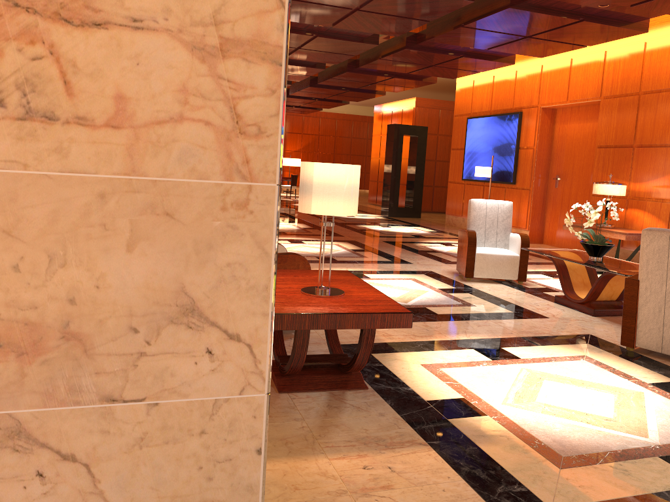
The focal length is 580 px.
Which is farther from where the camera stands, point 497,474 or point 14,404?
point 497,474

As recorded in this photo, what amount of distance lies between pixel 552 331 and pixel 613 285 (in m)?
1.15

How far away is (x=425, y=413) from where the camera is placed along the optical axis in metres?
3.04

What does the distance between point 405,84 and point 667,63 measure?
6171 mm

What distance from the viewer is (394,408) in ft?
10.1

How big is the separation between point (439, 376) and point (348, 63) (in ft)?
32.3

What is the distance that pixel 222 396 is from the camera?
1610mm

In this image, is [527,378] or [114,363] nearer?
[114,363]

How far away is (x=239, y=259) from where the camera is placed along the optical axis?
1581mm

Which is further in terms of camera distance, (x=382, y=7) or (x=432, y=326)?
(x=382, y=7)

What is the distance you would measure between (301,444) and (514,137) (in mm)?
10252

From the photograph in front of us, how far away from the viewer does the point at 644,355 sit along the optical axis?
171 inches

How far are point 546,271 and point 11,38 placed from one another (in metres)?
7.69

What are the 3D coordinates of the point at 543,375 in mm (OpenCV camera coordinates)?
(1345, 954, 3743)

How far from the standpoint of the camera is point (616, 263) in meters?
5.68

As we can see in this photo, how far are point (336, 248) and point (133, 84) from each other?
7624 millimetres

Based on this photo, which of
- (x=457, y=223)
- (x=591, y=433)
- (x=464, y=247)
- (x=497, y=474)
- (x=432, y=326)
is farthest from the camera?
(x=457, y=223)

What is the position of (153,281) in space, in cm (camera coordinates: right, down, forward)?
(-47, 14, 151)

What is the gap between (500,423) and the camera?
117 inches

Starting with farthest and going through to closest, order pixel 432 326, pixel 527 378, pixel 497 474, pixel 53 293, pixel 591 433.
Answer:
pixel 432 326 → pixel 527 378 → pixel 591 433 → pixel 497 474 → pixel 53 293

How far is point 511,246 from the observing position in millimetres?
7148

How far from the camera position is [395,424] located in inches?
113

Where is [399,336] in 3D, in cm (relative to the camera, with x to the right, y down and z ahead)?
(49, 83, 442)
